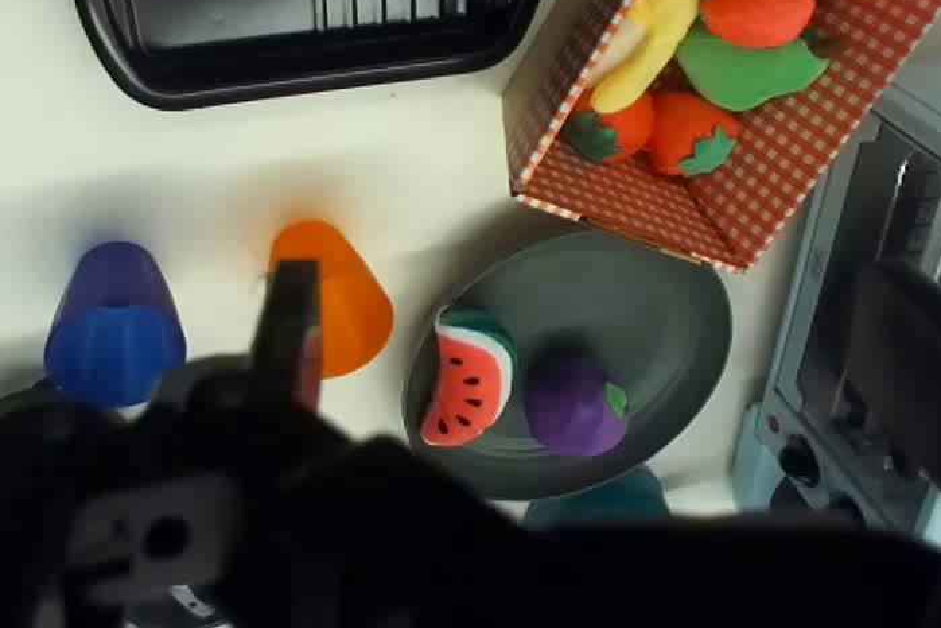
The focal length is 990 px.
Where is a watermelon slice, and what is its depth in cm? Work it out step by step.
Position in the image: (474, 348)
Edge pixels: (438, 375), (511, 385)
Size in the image = sqrt((511 - 438)**2 + (385 - 375)**2) = 74 px
Actual size ~ 5.1 cm
Distance from the camera = focal length * actual size / size in the image = 990 * 5.1 / 74 = 68.2 cm
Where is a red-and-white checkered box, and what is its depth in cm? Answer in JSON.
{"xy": [714, 216], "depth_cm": 63.2}
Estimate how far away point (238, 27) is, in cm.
56.2
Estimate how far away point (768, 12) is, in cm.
53.1
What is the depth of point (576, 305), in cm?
72.4
